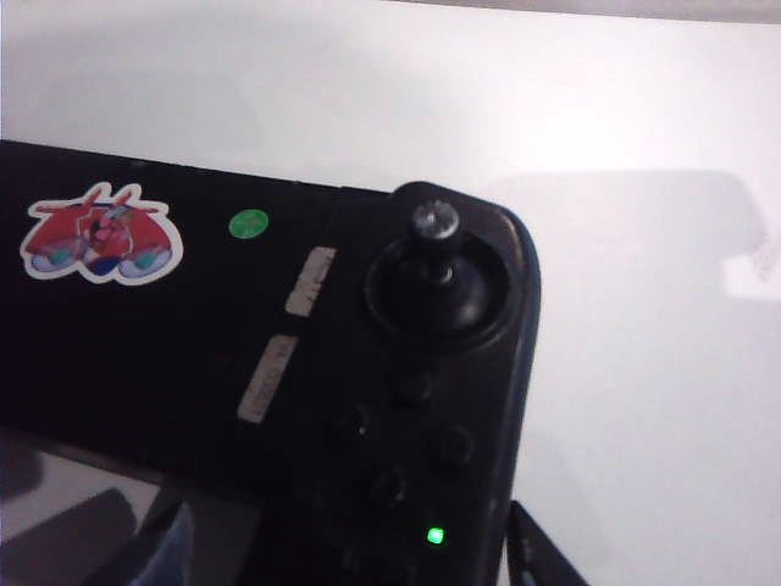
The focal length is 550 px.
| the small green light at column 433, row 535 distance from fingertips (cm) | 1.8 |
